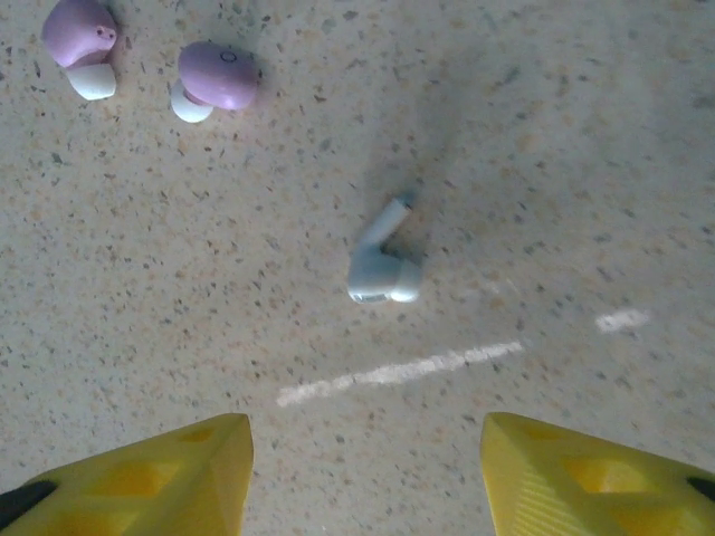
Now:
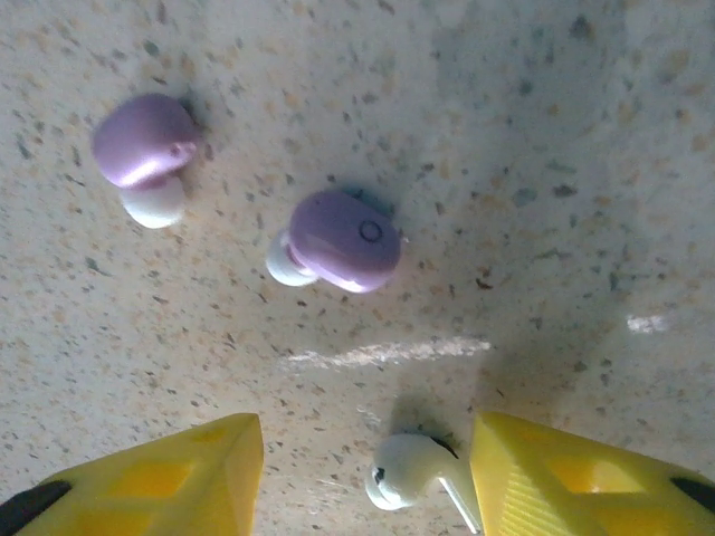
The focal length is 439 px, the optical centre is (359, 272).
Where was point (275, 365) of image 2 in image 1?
[197, 210]
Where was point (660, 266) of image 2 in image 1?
[420, 54]
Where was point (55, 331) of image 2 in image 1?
[34, 229]
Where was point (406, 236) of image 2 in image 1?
[263, 74]
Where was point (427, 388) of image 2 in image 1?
[304, 196]
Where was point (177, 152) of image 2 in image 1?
[101, 33]
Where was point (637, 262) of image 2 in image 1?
[406, 55]
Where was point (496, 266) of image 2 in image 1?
[325, 82]
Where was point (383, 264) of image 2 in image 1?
[243, 78]
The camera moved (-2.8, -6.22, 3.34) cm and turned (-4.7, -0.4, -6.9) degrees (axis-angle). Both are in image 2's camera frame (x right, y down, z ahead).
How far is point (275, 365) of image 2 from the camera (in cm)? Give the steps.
Same point in image 1: (197, 210)
Lens distortion: small
Without the rotation = (197, 210) rotated by (4.7, 0.4, 6.9) degrees = (209, 154)
Parallax in y = 154 - 365 = -211 px
Pixels from centre = 154 - 272 = -118 px
Depth = (focal length * move down - pixels from centre * move ahead) / parallax = (439 * (-6.22) - (-118) * 3.34) / (-211) = (-2730.58 - (-394.12)) / (-211) = -2336.46 / (-211) = 11.1 cm
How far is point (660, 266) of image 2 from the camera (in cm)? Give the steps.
Same point in image 1: (420, 54)
Lens distortion: small
Without the rotation = (420, 54) rotated by (4.7, 0.4, 6.9) degrees = (455, 17)
Parallax in y = 17 - 266 = -249 px
Pixels from centre = 17 - 272 = -255 px
Depth = (focal length * move down - pixels from centre * move ahead) / parallax = (439 * (-6.22) - (-255) * 3.34) / (-249) = (-2730.58 - (-851.7)) / (-249) = -1878.88 / (-249) = 7.5 cm
